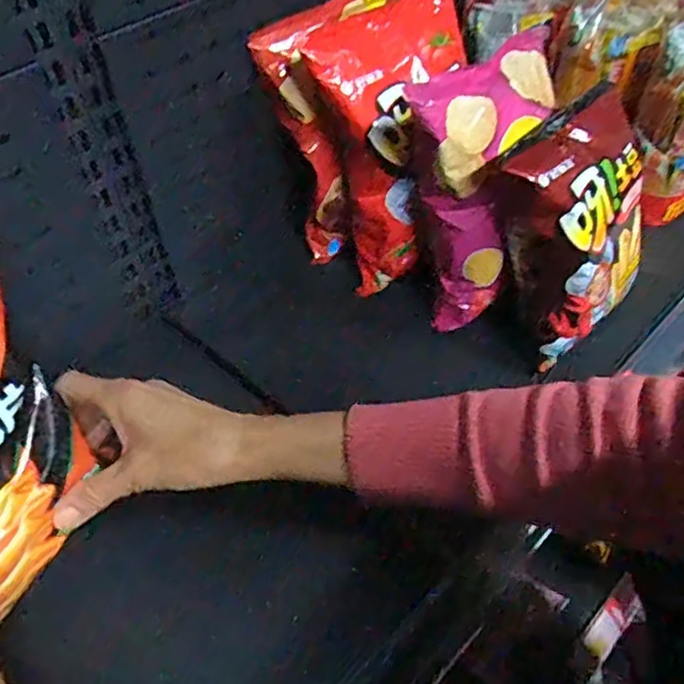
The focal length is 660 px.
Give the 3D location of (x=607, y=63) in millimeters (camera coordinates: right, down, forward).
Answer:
(253, -265, 628)

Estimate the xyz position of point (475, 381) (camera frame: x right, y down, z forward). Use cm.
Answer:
(11.7, 3.5, 57.6)

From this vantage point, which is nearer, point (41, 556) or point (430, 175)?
point (41, 556)

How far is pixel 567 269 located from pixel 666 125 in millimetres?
204

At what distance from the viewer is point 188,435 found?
0.396 m

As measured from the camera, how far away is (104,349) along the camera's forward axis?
552 millimetres

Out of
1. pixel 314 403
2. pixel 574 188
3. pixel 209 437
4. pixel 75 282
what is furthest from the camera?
pixel 314 403

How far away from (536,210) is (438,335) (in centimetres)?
15.6

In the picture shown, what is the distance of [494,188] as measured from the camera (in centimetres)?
47.1

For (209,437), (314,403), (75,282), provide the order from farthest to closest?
(314,403)
(75,282)
(209,437)

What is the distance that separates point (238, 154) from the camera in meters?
0.587

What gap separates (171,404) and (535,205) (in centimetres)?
28.4

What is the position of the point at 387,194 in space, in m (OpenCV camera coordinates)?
(0.038, -0.124, 0.552)

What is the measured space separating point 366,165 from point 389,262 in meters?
0.090

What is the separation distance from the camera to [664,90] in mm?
572

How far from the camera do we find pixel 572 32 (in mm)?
639

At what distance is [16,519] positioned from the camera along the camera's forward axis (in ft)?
1.266

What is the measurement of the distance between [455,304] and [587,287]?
0.367 ft

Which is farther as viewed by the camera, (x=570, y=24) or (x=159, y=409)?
(x=570, y=24)

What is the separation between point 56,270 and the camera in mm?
515

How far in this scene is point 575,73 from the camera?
2.167ft

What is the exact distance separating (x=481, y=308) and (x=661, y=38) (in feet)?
1.027

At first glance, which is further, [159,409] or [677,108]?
[677,108]
